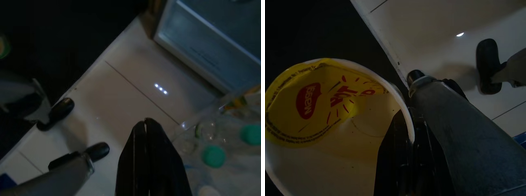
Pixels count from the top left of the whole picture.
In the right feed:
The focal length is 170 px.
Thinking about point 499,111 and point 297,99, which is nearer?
point 297,99

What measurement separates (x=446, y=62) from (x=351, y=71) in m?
0.553

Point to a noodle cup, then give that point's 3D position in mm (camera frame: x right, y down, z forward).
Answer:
[326, 122], at (-48, 18, 113)

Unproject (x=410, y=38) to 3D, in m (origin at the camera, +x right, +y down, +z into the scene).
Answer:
(0.045, -0.194, 0.555)

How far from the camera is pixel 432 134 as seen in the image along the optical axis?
0.251 feet

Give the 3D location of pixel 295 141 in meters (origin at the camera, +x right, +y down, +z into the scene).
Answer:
(-0.055, 0.025, 0.089)

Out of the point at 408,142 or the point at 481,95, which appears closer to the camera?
the point at 408,142

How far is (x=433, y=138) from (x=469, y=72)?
22.92 inches

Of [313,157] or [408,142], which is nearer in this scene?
[408,142]

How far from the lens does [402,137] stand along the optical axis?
0.244 feet

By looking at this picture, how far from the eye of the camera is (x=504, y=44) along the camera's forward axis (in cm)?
58.9

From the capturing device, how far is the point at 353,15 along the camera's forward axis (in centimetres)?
54.2

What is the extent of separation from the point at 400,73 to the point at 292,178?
20.38 inches

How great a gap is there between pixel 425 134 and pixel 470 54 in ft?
1.912

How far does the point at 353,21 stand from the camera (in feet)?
1.789

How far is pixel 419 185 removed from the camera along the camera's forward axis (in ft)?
0.215

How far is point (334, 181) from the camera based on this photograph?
100mm

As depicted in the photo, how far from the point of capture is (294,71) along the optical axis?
0.217 ft
